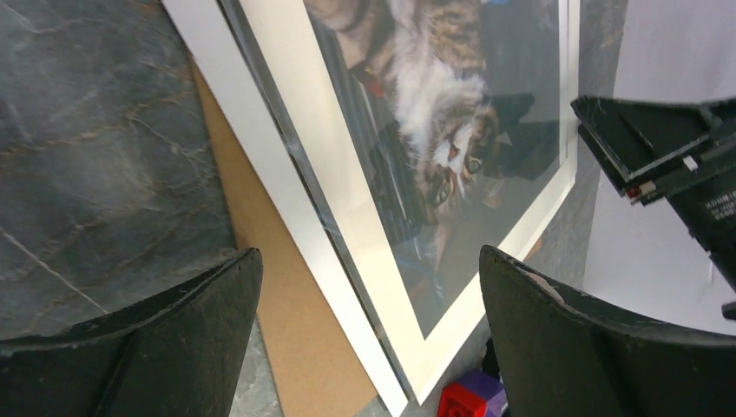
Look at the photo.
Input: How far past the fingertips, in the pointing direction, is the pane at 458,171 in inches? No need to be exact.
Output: 4
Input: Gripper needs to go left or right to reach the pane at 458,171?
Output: right
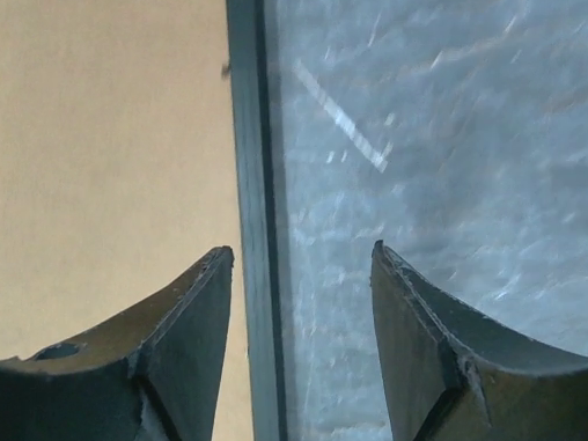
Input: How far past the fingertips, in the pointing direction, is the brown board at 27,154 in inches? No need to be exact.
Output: 5
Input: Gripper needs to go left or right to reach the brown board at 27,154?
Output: left
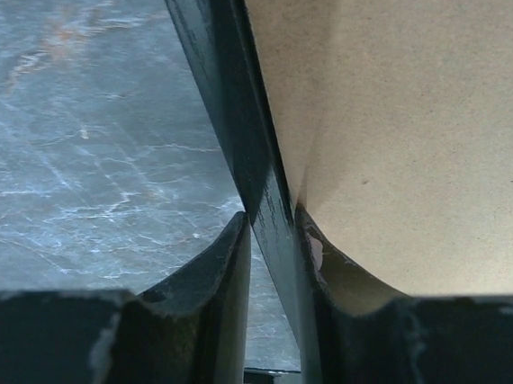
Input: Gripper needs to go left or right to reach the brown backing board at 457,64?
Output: right
